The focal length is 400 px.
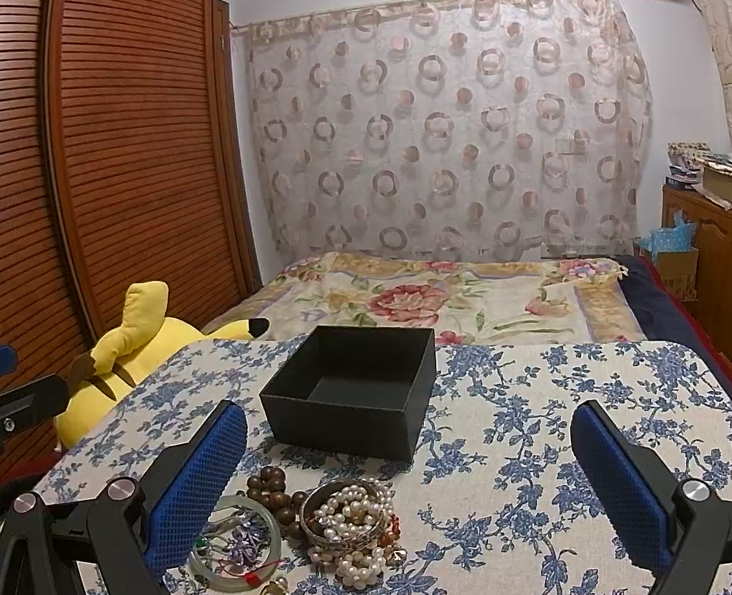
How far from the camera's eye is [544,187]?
6.391ft

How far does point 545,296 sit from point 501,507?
3.500 ft

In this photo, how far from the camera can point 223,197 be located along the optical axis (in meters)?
1.406

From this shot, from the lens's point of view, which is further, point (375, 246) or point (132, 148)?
point (375, 246)

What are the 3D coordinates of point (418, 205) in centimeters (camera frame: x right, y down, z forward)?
(28.9, -51.6, 218.5)

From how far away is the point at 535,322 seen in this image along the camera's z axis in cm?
103.6

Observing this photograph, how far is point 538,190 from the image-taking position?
1966mm

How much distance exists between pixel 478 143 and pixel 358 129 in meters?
0.673

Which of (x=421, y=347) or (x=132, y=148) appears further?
(x=132, y=148)

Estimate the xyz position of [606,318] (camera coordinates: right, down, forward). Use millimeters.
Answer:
(675, 62, 981)

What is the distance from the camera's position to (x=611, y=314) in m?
1.000

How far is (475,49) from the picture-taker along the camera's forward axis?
177.3 cm

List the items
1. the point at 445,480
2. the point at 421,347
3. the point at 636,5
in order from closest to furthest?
the point at 445,480, the point at 421,347, the point at 636,5

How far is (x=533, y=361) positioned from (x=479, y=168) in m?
1.843

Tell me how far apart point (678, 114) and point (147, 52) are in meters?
2.504

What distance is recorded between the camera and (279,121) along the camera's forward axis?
219.8 cm

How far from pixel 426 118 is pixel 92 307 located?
182.9 centimetres

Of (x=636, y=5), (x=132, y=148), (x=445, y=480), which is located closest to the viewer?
(x=445, y=480)

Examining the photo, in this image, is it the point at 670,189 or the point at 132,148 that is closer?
the point at 132,148

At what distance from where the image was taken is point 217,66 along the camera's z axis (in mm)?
1255

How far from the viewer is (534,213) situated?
6.624 ft

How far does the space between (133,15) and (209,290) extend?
3.190ft

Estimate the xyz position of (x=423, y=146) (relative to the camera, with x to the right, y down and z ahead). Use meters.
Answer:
(0.302, -0.824, 2.054)
